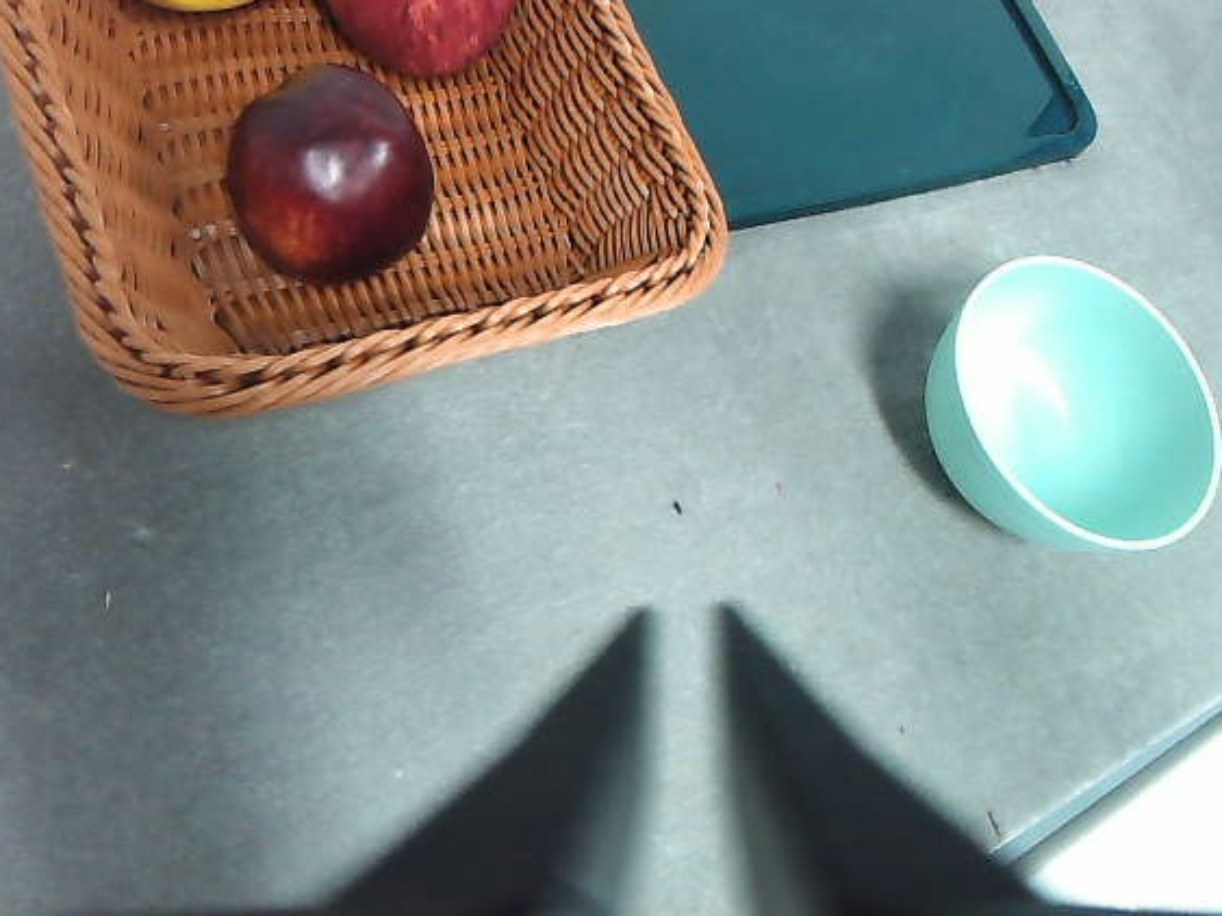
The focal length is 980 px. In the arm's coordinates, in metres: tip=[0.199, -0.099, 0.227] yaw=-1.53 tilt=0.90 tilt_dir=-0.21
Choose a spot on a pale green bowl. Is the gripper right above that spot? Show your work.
Pale green bowl: at (1073, 426)
Spot straight below the gripper: (486, 812)
Offset right in the image: about 0.242 m
Offset up in the image: about 0.164 m
Image right, in the arm's axes = (cos(yaw), sin(yaw)) = (cos(-1.53), sin(-1.53)) = (0.041, -0.999)
Image up, in the arm's axes = (-sin(yaw), cos(yaw)) = (0.999, 0.041)
Move = offset right * image right + offset up * image up = 0.242 * (0.041, -0.999) + 0.164 * (0.999, 0.041) = (0.174, -0.235) m
New position = tip + move = (0.199, -0.099) + (0.174, -0.235) = (0.373, -0.334) m
Distance to move = sqrt(0.174^2 + (-0.235)^2) = 0.292 m
Lined up (within 0.02 m)? 0.292 >= 0.02, so no
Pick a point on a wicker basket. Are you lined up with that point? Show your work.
Wicker basket: at (576, 220)
Spot straight below the gripper: (486, 812)
Offset right in the image: about 0.011 m
Offset up in the image: about 0.207 m
Image right, in the arm's axes = (cos(yaw), sin(yaw)) = (cos(-1.53), sin(-1.53)) = (0.041, -0.999)
Image up, in the arm's axes = (-sin(yaw), cos(yaw)) = (0.999, 0.041)
Move = offset right * image right + offset up * image up = 0.011 * (0.041, -0.999) + 0.207 * (0.999, 0.041) = (0.207, -0.003) m
New position = tip + move = (0.199, -0.099) + (0.207, -0.003) = (0.406, -0.102) m
Distance to move = sqrt(0.207^2 + (-0.003)^2) = 0.207 m
Lined up (within 0.02 m)? 0.207 >= 0.02, so no
